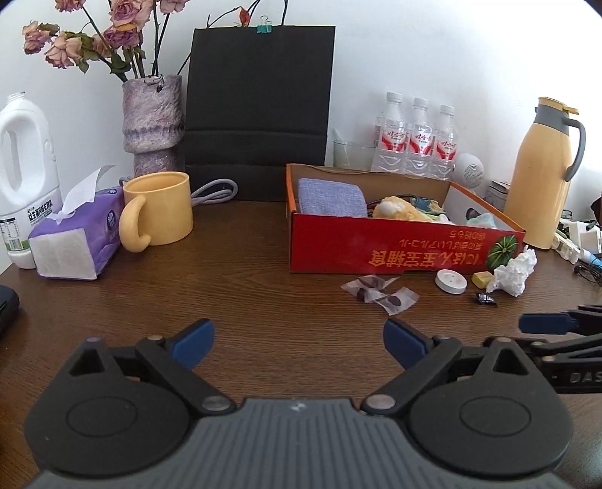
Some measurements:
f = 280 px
Prompt: what depth is the small black wrapper at 486,298 at
In cm, please.
Response: around 27.1 cm

Prompt: Say the depth of the black paper bag at 260,109. In cm, please.
Response: around 43.1 cm

Prompt: What's the range from the camera to point 340,47 in cm?
Response: around 46.1 cm

Prompt: Check if the yellow mug at 160,209 is closer to camera than the purple tissue pack at 75,241. Answer yes or no.
Response: no

Prompt: Depth estimate for the white round lid at 450,281, please. In cm, please.
Response: around 29.5 cm

Prompt: Is point 110,143 nearer to the point the photo was taken from than the small yellow block at 482,278? Answer yes or no.
Response: no

